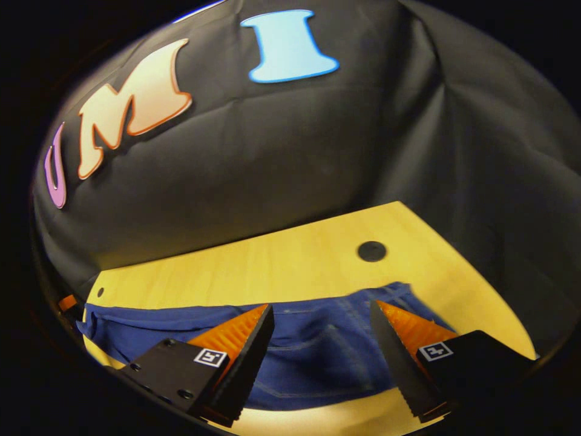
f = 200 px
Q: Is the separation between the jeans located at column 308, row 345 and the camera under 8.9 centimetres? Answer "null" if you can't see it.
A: Nope.
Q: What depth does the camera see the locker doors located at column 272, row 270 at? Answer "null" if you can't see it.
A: null
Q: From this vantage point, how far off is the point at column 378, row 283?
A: 24.7 centimetres.
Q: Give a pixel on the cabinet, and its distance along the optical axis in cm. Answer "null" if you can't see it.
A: null
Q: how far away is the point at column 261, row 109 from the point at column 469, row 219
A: 64.7 centimetres.
